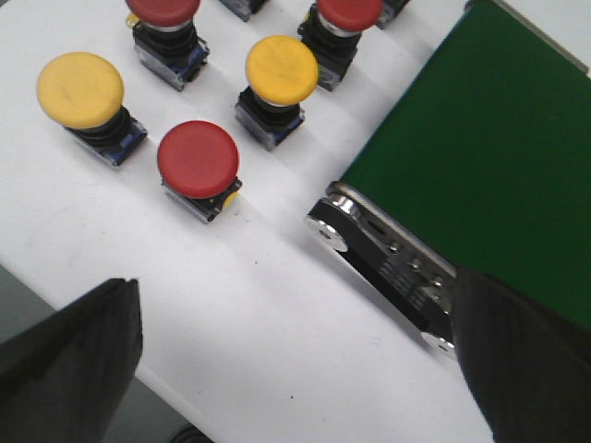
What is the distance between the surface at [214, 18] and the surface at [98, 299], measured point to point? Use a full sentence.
Measured point to point, the surface at [214, 18] and the surface at [98, 299] are 10.8 inches apart.
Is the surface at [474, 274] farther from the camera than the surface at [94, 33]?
no
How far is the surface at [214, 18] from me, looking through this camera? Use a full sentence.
Looking through the camera, the surface at [214, 18] is about 12.4 inches away.
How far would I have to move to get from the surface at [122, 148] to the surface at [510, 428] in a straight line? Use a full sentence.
A string stretched from the surface at [122, 148] to the surface at [510, 428] would measure 9.3 inches.
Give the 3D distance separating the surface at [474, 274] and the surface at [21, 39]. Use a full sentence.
The distance separating the surface at [474, 274] and the surface at [21, 39] is roughly 12.1 inches.
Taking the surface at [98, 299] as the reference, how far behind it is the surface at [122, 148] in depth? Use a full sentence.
From the viewpoint, the surface at [122, 148] is farther than the surface at [98, 299] by approximately 6.9 inches.
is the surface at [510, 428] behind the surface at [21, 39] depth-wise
no
